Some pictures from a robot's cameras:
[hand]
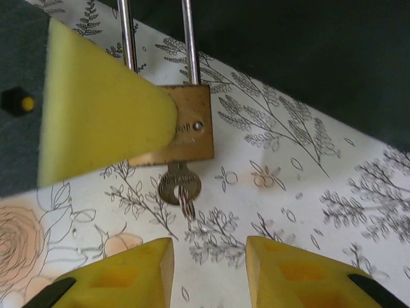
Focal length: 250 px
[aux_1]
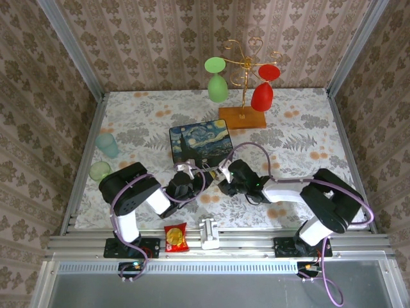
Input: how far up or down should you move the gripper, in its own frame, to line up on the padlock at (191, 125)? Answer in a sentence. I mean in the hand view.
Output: Go 45 millimetres up.
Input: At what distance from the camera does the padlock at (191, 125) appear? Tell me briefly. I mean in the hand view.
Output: Estimated at 82 millimetres.
